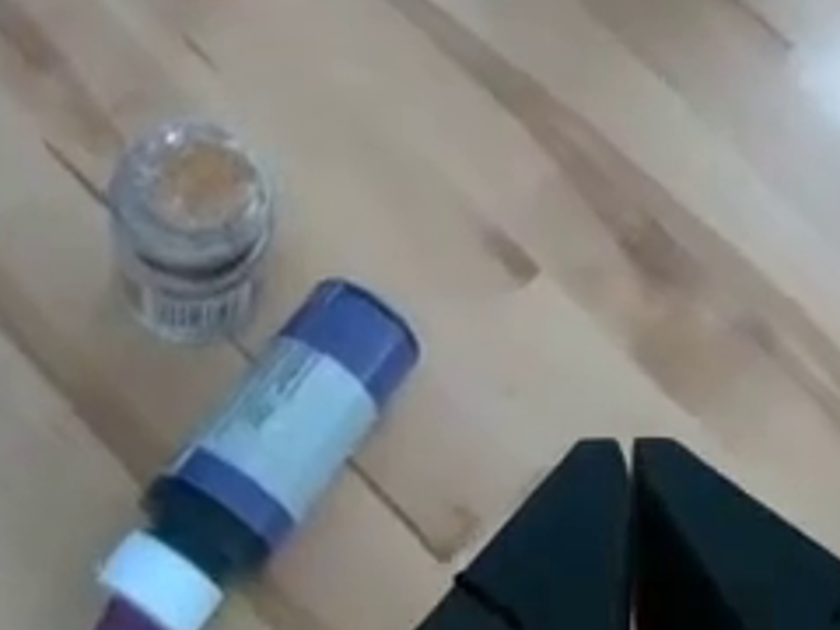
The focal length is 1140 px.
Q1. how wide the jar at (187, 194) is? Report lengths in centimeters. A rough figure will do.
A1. 4 centimeters

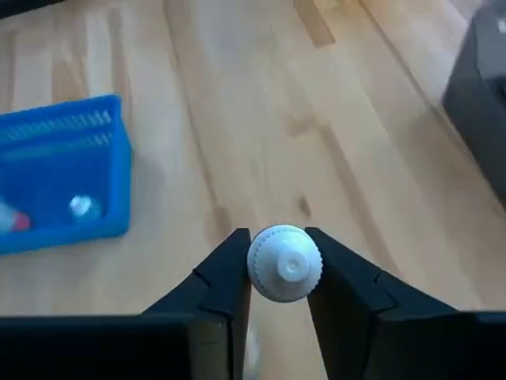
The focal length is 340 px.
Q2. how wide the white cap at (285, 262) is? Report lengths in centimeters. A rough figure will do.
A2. 2 centimeters

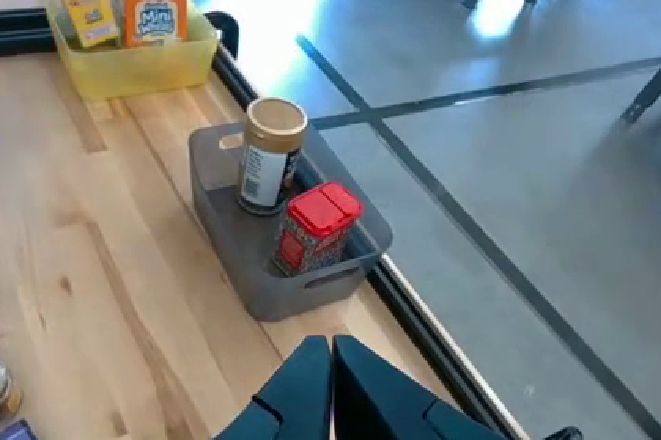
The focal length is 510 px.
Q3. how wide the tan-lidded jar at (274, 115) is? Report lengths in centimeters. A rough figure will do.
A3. 5 centimeters

